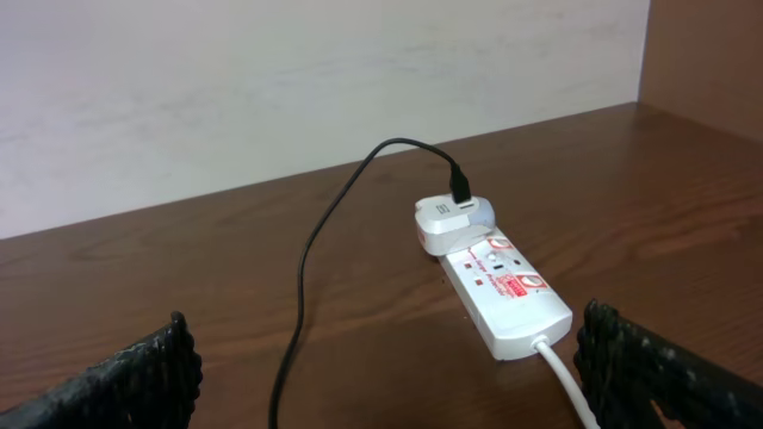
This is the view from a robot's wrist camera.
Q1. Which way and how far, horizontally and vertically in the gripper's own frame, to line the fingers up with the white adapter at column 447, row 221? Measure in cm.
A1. 6.3 cm to the right, 8.5 cm down.

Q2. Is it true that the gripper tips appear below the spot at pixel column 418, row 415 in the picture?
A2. No.

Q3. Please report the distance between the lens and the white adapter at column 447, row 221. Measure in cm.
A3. Approx. 35.8 cm.

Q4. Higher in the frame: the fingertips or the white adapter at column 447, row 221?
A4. The white adapter at column 447, row 221.

